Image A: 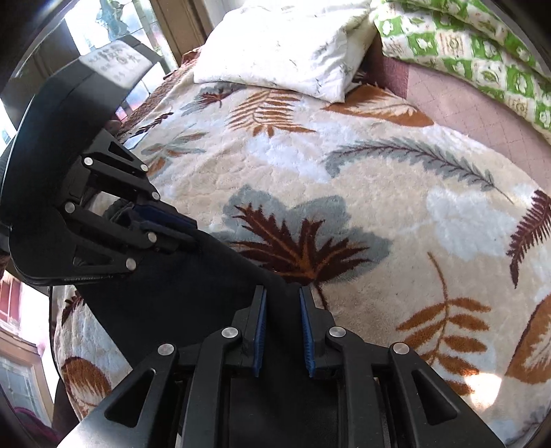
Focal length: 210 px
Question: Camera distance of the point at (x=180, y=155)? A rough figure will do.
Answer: The camera is 262 mm from the point at (x=180, y=155).

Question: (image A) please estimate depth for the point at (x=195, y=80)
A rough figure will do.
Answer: The point at (x=195, y=80) sits about 392 mm away.

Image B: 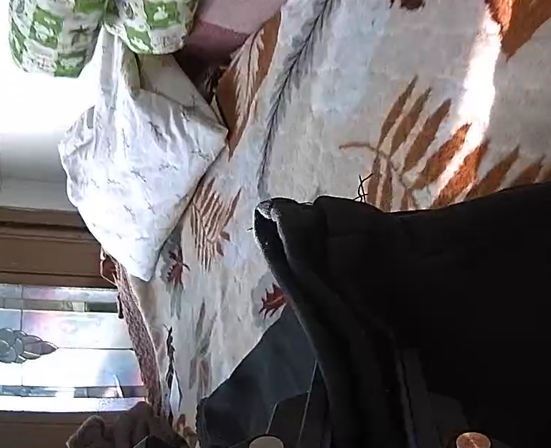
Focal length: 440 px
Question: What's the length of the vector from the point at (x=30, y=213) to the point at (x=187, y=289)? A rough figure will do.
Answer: Best guess: 865 mm.

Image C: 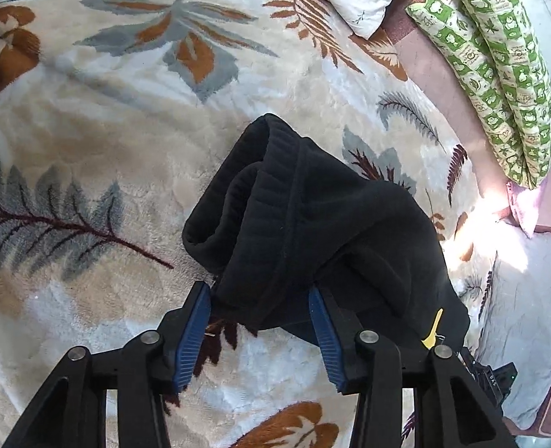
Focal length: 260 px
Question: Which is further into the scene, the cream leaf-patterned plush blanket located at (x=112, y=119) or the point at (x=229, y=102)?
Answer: The point at (x=229, y=102) is farther.

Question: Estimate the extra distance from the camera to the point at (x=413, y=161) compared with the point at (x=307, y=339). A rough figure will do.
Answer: 145 mm, approximately.

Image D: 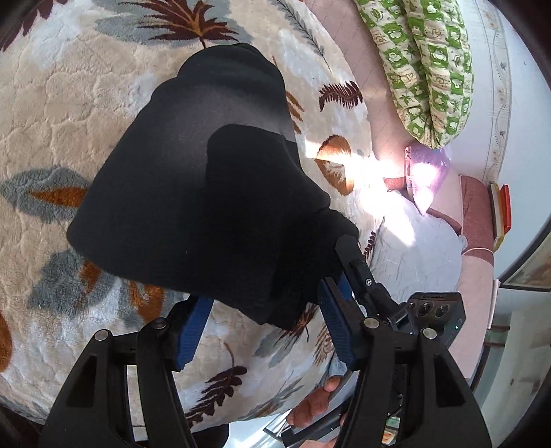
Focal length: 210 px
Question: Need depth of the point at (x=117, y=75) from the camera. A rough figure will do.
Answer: 83 mm, roughly.

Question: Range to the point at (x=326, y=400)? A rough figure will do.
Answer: About 132 mm from the camera.

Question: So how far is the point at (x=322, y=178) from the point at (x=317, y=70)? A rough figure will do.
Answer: roughly 176 mm

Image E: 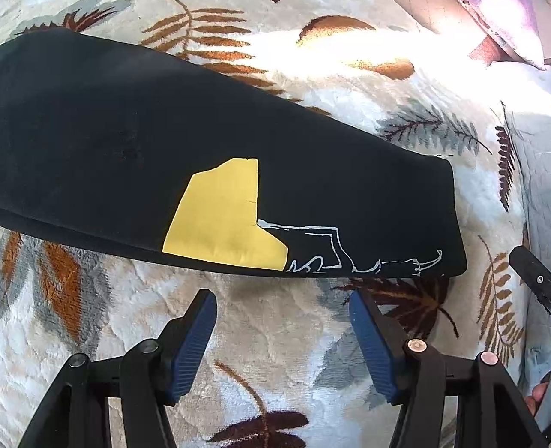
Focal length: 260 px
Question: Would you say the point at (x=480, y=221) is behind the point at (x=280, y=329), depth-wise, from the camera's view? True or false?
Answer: True.

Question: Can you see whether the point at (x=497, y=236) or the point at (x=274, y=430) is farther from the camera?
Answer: The point at (x=497, y=236).

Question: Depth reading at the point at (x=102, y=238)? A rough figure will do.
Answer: It's 115 mm away.

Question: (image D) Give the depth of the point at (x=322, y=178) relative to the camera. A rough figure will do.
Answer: 293 mm from the camera.

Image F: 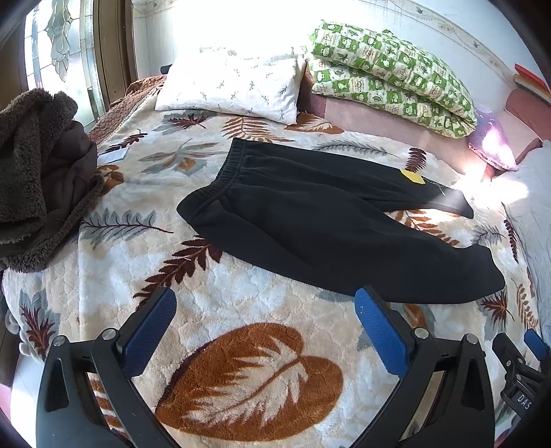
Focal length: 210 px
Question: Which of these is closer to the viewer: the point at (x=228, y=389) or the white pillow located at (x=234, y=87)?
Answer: Looks like the point at (x=228, y=389).

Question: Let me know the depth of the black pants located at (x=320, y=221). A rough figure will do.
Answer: Roughly 253 mm.

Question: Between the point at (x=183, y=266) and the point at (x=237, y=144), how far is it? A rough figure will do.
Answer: About 236 mm, straight-line.

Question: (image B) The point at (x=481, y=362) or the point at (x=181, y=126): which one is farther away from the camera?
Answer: The point at (x=181, y=126) is more distant.

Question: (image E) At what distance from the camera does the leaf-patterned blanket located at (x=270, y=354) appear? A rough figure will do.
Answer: That's 132 mm.

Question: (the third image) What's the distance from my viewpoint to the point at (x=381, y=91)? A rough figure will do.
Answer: About 307 mm from the camera.

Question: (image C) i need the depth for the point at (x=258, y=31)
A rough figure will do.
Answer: Roughly 195 mm from the viewpoint.

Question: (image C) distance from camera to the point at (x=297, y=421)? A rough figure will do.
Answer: It's 169 mm away.

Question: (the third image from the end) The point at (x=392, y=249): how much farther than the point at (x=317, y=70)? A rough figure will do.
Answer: 270 mm behind.

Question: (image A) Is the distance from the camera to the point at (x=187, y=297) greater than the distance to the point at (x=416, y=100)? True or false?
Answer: False.

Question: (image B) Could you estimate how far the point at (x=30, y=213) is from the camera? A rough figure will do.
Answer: Around 1214 mm.

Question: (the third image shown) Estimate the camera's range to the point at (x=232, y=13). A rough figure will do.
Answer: About 181 mm from the camera.

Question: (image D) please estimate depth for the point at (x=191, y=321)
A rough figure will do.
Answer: That's 84 mm.

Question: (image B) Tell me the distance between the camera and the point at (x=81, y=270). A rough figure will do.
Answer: Estimated at 1235 mm.

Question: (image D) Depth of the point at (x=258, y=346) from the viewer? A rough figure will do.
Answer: It's roughly 222 mm from the lens.

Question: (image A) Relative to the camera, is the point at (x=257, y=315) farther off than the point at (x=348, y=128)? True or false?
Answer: False.

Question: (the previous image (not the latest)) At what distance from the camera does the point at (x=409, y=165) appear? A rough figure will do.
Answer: The camera is 176 mm from the point at (x=409, y=165).

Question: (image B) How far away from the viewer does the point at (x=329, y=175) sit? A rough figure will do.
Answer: Depth: 312 mm.

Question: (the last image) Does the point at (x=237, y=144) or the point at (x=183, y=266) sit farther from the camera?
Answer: The point at (x=237, y=144), it's more distant.

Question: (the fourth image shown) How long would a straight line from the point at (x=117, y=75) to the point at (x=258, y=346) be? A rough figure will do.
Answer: Looks like 288 mm.

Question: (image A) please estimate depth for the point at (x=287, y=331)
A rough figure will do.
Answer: 110 mm, roughly.

